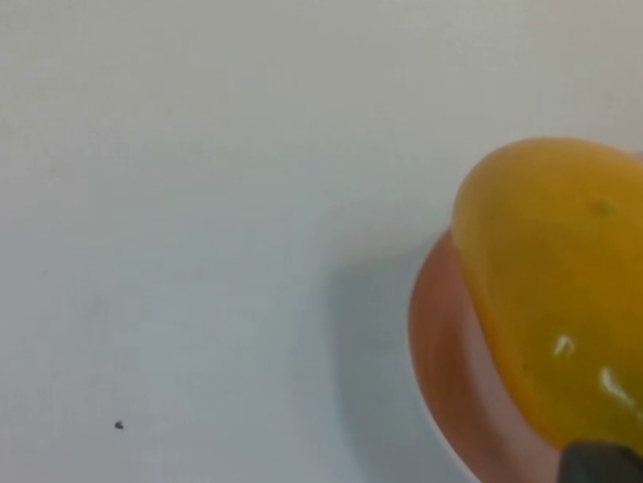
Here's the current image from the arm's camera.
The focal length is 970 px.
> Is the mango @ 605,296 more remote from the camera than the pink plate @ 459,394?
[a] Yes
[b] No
[b]
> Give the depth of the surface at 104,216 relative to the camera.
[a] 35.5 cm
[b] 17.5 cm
[a]
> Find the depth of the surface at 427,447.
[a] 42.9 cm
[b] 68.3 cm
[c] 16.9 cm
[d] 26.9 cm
[d]
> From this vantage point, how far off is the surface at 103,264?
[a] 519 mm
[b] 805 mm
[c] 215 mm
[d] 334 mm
[d]
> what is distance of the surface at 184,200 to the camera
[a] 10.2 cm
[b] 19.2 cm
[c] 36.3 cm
[c]
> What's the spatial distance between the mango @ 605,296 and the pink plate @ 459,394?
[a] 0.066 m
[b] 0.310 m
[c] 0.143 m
[a]
